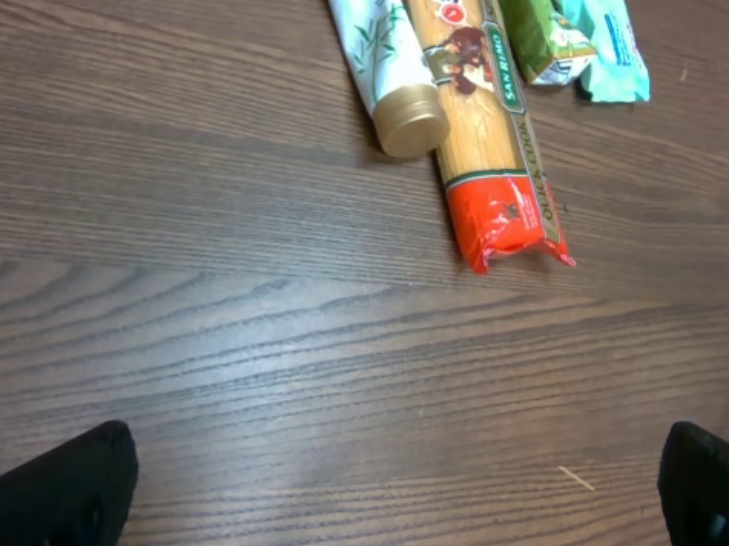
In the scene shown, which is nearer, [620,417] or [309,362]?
[309,362]

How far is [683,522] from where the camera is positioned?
7.9cm

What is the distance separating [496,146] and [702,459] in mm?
297

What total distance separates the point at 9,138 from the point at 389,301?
0.759ft

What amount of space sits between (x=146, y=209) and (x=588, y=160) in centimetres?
35.0

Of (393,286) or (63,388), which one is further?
(393,286)

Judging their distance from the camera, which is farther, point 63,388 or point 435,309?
point 435,309

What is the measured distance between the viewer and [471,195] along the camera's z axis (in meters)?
0.335

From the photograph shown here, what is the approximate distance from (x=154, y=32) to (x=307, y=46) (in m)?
0.100

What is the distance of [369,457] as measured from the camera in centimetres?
29.5

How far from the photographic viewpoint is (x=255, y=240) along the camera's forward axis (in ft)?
1.006

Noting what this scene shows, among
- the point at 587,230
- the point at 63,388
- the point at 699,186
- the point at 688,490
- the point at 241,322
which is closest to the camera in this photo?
the point at 688,490

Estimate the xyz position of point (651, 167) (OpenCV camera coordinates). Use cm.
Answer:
(26.7, -9.8, 44.7)

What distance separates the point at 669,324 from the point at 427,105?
0.908 ft

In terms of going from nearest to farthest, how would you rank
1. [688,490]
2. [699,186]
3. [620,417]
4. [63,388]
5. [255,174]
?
[688,490] < [63,388] < [255,174] < [620,417] < [699,186]

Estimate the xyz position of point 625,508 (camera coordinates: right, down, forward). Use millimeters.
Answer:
(186, 168, 343)

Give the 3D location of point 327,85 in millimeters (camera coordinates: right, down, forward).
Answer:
(-26, -133, 353)

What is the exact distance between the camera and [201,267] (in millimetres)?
292

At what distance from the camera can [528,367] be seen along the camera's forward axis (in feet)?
1.139

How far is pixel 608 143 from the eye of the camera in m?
0.435

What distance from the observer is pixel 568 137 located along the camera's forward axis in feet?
1.381

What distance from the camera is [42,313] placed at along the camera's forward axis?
26.0 centimetres

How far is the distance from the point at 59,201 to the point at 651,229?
17.49 inches
